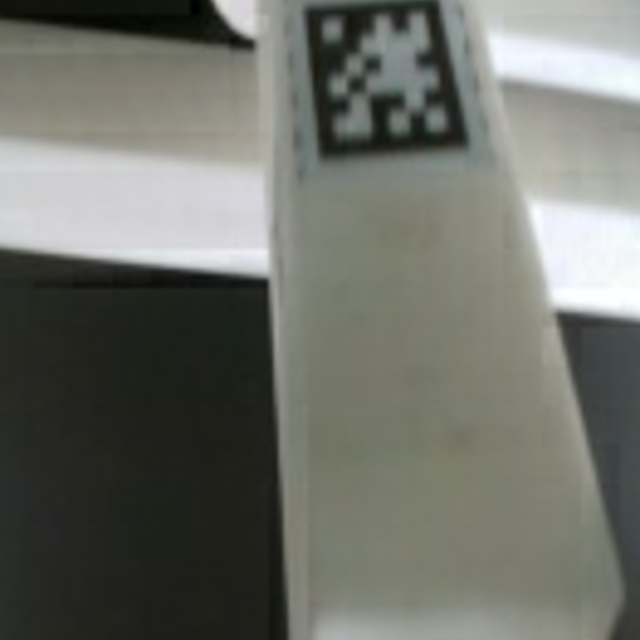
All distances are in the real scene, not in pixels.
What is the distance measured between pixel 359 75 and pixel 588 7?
10.3 centimetres

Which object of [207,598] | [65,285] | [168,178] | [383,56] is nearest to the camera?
[383,56]

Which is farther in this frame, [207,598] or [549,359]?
[207,598]

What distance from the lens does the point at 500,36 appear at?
7.46 inches

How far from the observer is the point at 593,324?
0.824ft

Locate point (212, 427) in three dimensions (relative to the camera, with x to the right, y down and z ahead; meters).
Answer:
(-0.039, 0.022, 0.274)

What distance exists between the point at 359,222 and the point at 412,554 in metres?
0.028

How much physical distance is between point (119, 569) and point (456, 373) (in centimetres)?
24.9

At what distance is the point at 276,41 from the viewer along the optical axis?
0.368 feet

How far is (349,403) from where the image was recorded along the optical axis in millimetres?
85

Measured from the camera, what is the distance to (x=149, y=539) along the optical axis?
0.300m

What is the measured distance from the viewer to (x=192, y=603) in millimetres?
317

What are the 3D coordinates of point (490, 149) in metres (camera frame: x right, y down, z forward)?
(0.022, -0.012, 0.103)

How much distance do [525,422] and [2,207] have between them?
0.505 feet

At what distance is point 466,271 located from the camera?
9.4 centimetres

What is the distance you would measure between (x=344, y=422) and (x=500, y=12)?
0.407ft

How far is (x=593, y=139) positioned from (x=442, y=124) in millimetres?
114

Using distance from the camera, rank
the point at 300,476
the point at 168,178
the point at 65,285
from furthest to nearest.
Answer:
the point at 65,285, the point at 168,178, the point at 300,476

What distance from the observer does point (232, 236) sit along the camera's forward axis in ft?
0.656

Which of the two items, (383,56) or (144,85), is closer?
(383,56)

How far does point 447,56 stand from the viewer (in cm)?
11.1

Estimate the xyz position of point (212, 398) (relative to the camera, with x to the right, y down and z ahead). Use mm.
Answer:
(-38, 15, 268)

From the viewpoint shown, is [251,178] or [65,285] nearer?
[251,178]
